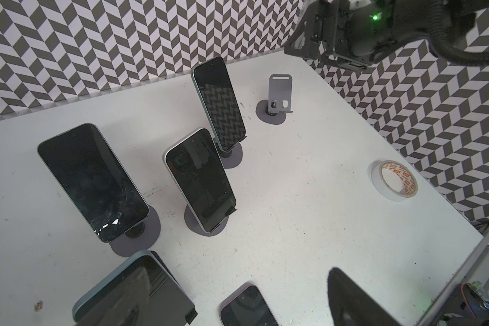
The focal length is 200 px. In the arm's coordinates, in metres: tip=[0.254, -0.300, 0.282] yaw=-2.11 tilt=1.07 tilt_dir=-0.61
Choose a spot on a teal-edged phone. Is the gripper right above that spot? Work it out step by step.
Teal-edged phone: at (136, 290)
Where the gripper would land: (210, 301)
Offset right in the picture ≈ -0.042 m
Offset up in the picture ≈ -0.004 m
Picture right, in the arm's axes = (cos(yaw), sin(yaw)) = (cos(-2.11), sin(-2.11)) = (-0.513, -0.858)
Picture up, in the arm's axes = (-sin(yaw), cos(yaw)) = (0.858, -0.513)
Move = offset right × picture right + offset up × picture up = -0.042 × (-0.513, -0.858) + (-0.004) × (0.858, -0.513) = (0.018, 0.038) m
Goal = tip + move = (0.254, -0.300) + (0.018, 0.038) = (0.272, -0.262) m
Length of the move = √(0.018² + 0.038²) = 0.042 m
Lined up (within 0.02 m)? 0.042 ≥ 0.02, so no
